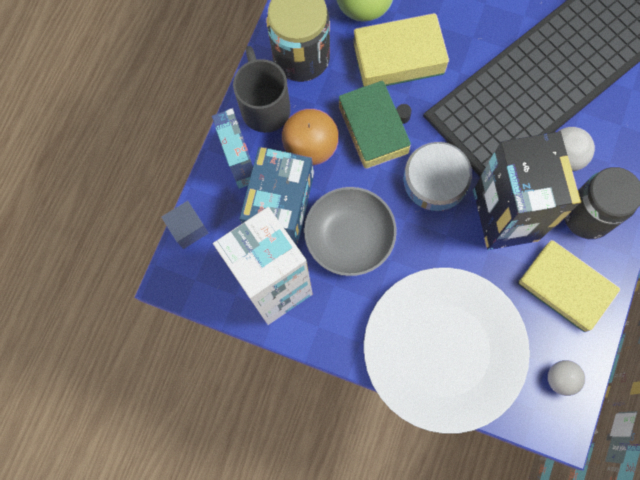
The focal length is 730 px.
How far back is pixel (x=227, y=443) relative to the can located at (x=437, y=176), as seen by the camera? 71.0 centimetres
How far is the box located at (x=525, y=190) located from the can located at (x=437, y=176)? 16.7 centimetres
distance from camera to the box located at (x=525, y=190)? 78.3 centimetres
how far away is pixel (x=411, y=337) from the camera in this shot 91.3 centimetres
